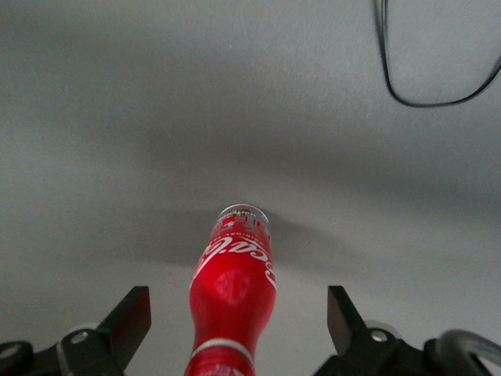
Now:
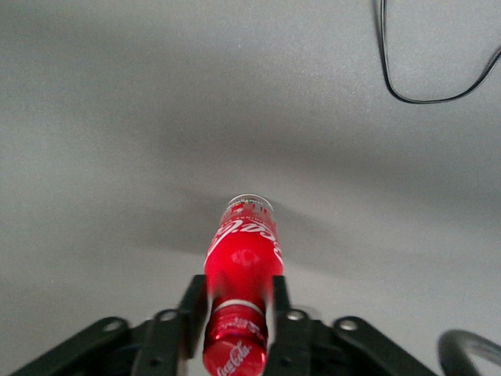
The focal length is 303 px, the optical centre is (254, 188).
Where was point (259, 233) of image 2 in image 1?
[249, 253]
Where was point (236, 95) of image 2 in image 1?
[227, 99]
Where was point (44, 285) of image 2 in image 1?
[27, 300]
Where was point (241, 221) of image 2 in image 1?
[231, 238]
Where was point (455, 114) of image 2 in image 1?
[461, 118]
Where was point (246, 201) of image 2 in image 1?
[238, 213]
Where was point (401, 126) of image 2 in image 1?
[404, 131]
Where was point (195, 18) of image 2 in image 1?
[182, 17]
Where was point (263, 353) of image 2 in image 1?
out of view
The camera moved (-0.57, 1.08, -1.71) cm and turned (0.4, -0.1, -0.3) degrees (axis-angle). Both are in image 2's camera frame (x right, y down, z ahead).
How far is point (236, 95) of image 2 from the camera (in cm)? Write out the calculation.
Match in image 1: (227, 99)
Lens distortion: small
Without the rotation = (227, 99) rotated by (-0.4, 0.1, 0.3) degrees = (228, 101)
Parallax in x = 228 − 236 = -8 px, too small to triangulate
Depth by eye ≈ 27.6 cm
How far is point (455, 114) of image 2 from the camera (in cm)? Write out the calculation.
Match in image 1: (461, 118)
Lens distortion: small
Without the rotation = (461, 118) rotated by (-0.4, 0.1, 0.3) degrees = (462, 121)
Parallax in x = 462 − 455 = 7 px, too small to triangulate
Depth by eye ≈ 27.9 cm
